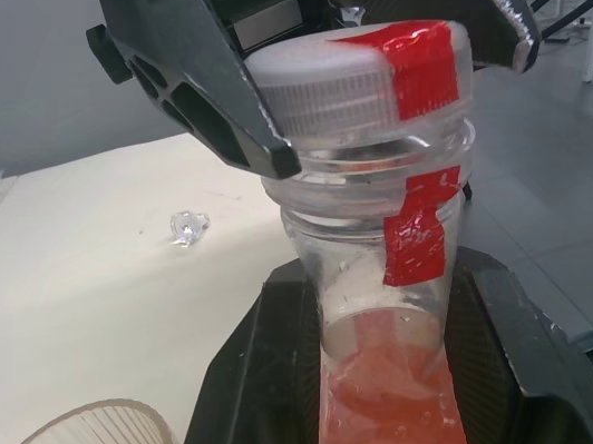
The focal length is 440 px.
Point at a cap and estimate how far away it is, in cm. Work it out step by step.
Pixel: (334, 87)
Opposite edges: (268, 101), (472, 63)
Apparent span = √((472 - 268)² + (101 - 63)²) = 208 px
Physical span ≈ 3.0 cm
Depth = focal length · physical span / apparent span = 440 · 3.0 / 208 = 6.3 cm
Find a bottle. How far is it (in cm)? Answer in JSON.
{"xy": [370, 101], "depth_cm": 5.9}
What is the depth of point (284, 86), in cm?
6.3
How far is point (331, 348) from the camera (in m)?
0.087
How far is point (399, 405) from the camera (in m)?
0.091
